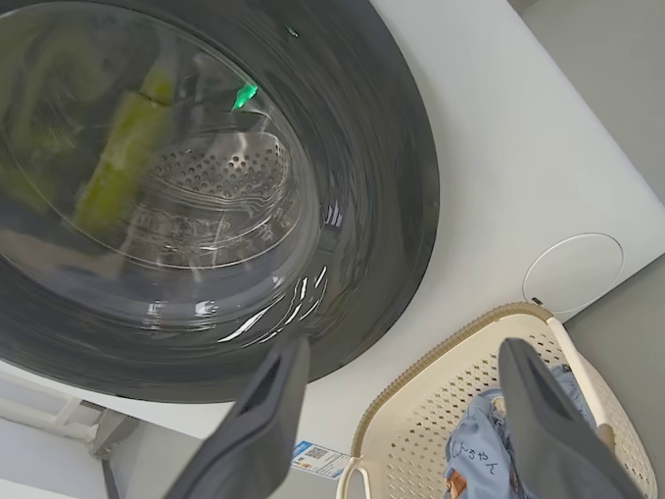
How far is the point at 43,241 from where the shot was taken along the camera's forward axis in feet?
1.520

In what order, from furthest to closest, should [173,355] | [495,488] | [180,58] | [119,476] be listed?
[119,476], [173,355], [495,488], [180,58]

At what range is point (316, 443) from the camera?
0.639 m

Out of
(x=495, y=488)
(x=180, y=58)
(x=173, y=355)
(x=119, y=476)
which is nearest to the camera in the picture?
(x=180, y=58)

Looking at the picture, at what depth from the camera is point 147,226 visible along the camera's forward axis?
1.569 feet

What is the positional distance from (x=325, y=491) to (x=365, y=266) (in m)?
0.489

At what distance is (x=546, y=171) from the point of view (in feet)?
1.308

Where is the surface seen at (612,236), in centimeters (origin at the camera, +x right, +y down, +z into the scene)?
(27.1, -1.3, 44.5)

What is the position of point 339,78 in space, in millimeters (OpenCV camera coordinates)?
(5, -107, 312)

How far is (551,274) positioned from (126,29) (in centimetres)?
41.7

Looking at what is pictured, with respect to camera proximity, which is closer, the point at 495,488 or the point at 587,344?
the point at 495,488

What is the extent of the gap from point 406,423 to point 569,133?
14.12 inches

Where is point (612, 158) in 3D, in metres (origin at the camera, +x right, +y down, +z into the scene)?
(0.238, -0.078, 0.393)

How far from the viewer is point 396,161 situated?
0.344 metres

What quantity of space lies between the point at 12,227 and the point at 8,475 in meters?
1.184

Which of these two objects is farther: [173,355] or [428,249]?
[173,355]

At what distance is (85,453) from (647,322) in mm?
1616

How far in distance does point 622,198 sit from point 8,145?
516 millimetres

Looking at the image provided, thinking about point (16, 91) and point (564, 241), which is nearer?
point (16, 91)

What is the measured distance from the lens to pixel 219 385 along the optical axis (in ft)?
1.662

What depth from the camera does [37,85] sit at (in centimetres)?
37.5

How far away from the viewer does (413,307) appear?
491mm

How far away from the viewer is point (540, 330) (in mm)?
449
